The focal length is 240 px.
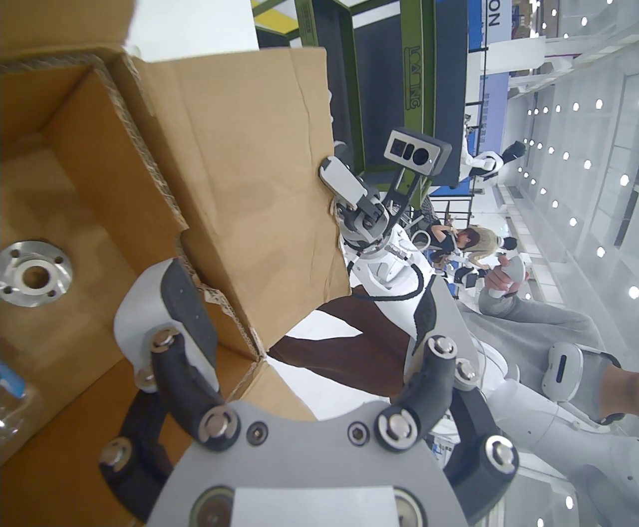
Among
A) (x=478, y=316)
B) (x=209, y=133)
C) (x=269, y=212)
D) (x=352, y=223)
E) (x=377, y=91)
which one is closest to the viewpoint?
(x=209, y=133)

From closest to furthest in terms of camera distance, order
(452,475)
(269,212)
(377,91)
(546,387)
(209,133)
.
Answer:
(452,475) < (209,133) < (269,212) < (546,387) < (377,91)

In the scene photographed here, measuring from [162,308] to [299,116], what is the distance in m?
0.162

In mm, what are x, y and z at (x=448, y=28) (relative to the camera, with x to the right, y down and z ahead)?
(550, -952, 869)

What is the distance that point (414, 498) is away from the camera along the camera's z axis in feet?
0.151

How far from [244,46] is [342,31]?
2.903 feet

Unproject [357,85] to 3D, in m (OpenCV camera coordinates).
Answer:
(0.217, -0.842, 1.078)

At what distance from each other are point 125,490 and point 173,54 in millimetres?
383

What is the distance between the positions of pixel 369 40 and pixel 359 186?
1247 millimetres

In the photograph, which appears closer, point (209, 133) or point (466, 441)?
point (466, 441)

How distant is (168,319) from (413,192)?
1.011 feet

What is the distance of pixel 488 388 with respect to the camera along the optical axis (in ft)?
1.444

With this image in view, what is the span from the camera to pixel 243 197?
164 millimetres

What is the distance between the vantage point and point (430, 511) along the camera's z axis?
0.044 metres

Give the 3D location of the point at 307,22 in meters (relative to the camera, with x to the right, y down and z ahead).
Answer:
(-0.011, -0.778, 0.714)

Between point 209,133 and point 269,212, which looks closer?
point 209,133

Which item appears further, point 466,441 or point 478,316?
point 478,316

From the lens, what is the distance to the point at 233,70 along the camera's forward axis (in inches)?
5.16

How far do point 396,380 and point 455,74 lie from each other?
123.3cm

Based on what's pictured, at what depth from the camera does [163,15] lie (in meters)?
0.243

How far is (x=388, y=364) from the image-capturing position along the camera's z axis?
736 millimetres

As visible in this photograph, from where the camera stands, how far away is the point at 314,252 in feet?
0.777

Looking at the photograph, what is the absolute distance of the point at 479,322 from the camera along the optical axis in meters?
0.776
